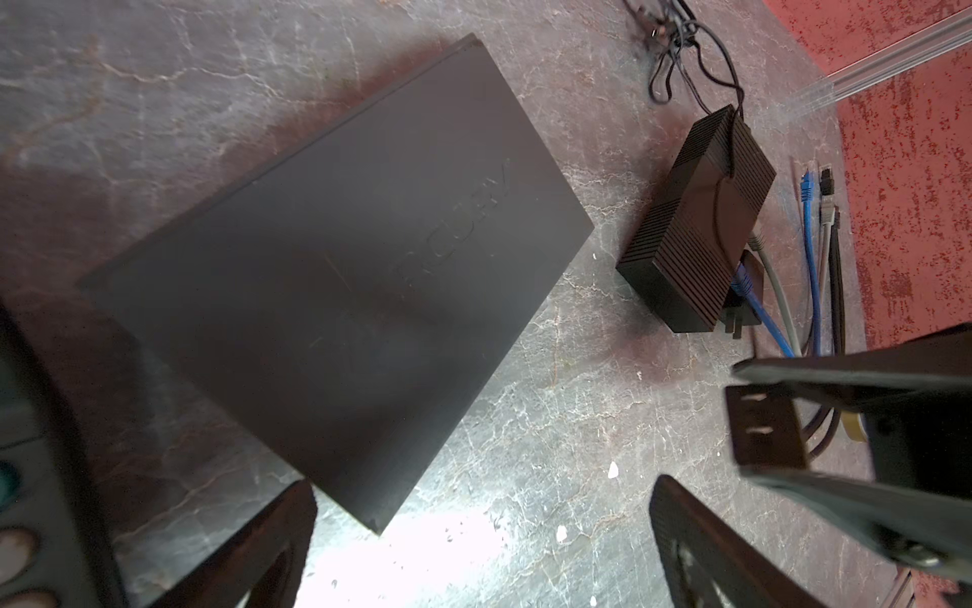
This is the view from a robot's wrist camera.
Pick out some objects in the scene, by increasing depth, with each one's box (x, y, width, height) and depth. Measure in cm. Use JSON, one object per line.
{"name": "black flat box", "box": [83, 35, 510, 497], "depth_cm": 11.2}
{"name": "blue ethernet cable", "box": [731, 263, 64, 95], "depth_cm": 26.4}
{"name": "black power adapter", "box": [721, 250, 43, 89], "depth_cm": 27.2}
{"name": "gray cable", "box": [748, 222, 54, 131], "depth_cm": 29.0}
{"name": "blue ethernet cable", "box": [800, 170, 22, 186], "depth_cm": 39.7}
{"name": "black cable", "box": [828, 208, 18, 147], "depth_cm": 46.3}

